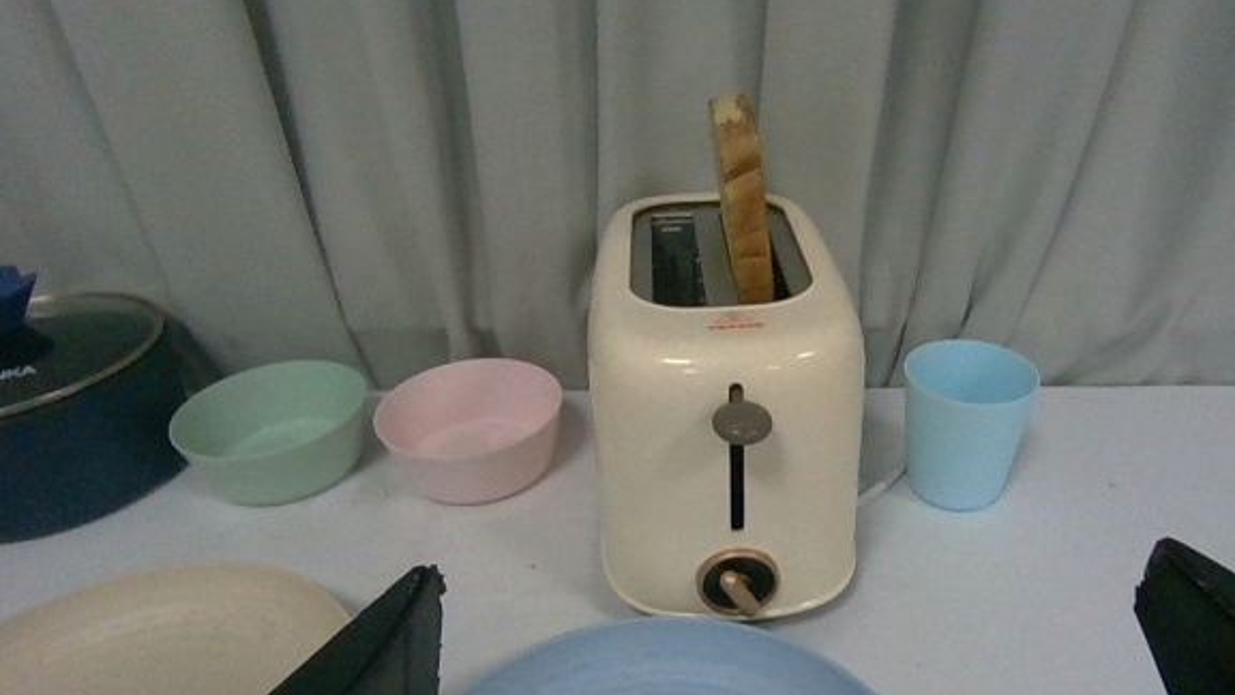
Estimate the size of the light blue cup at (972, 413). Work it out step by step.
True size ≈ 10.0 cm
Edge pixels: (972, 342), (972, 509)
Apparent size = 509 − 342 = 167 px
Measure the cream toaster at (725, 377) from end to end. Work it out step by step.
True size ≈ 18.8 cm
Edge pixels: (725, 247), (725, 614)
Apparent size = 614 − 247 = 367 px
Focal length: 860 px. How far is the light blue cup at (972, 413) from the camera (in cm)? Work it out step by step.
Distance from the camera = focal length × true size ÷ apparent size = 860 × 10.0 ÷ 167 = 51.5 cm
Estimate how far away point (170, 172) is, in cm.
52.5
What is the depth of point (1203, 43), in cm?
48.1
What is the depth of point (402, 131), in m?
0.50
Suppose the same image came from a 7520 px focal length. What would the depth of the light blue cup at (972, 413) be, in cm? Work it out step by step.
Distance from the camera = focal length × true size ÷ apparent size = 7520 × 10.0 ÷ 167 = 450.3 cm
